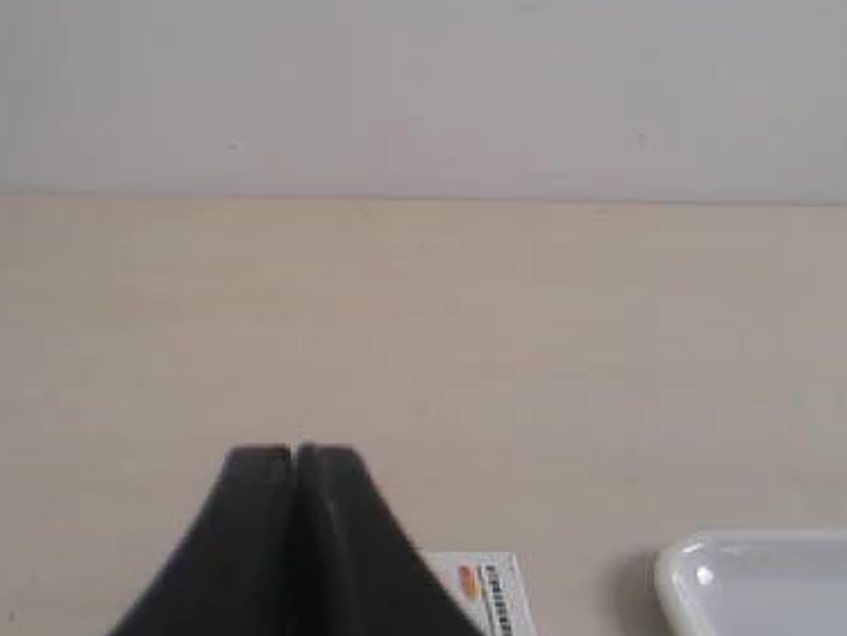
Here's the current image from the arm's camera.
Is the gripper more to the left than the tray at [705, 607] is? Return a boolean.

True

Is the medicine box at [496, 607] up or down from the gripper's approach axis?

Down.

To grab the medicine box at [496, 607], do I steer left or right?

Right.

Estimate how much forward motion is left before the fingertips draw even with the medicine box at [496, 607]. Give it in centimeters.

~22.0 cm.

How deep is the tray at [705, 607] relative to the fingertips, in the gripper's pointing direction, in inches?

~8.7 in.

